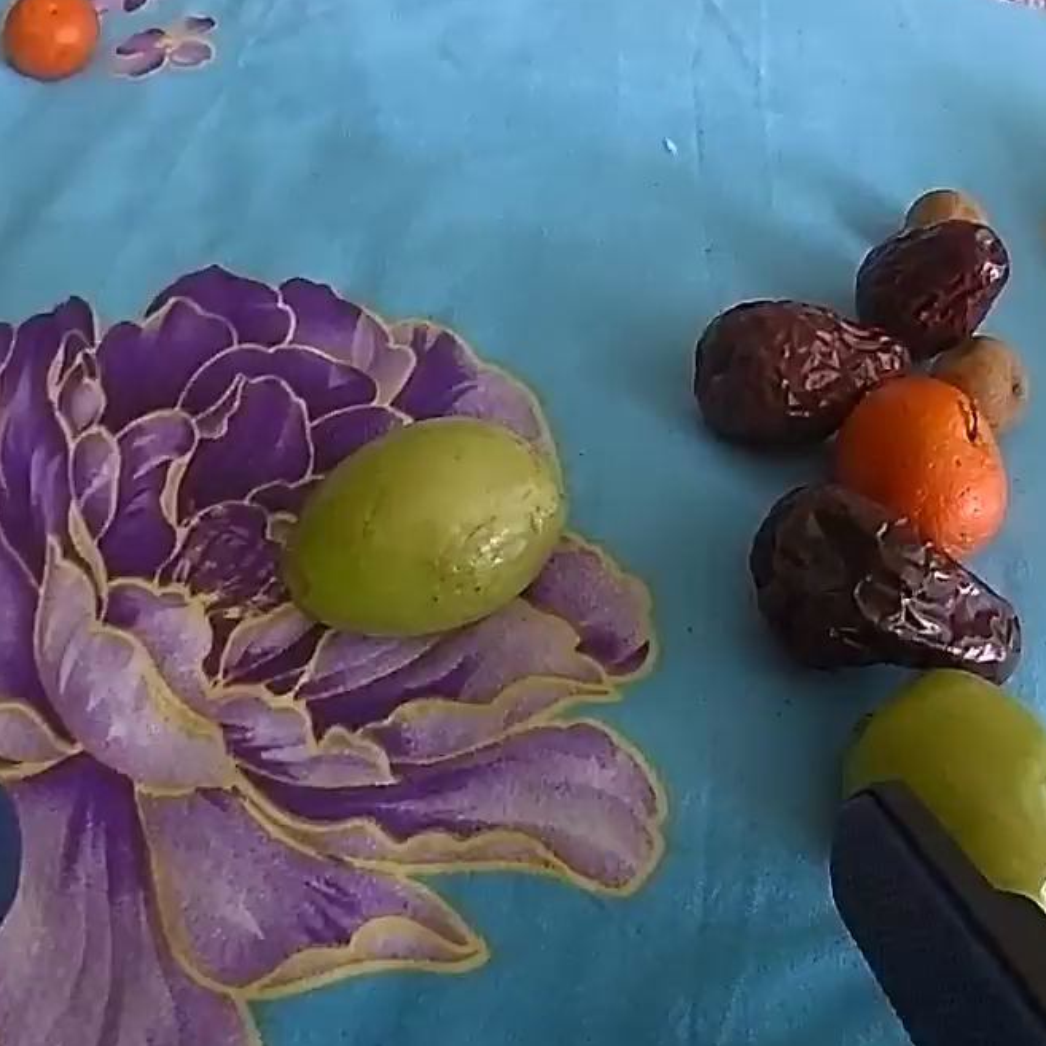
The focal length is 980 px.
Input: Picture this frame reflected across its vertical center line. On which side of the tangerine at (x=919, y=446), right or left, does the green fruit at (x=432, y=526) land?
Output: Right
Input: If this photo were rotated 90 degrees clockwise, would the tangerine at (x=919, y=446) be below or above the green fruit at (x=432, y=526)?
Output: Below
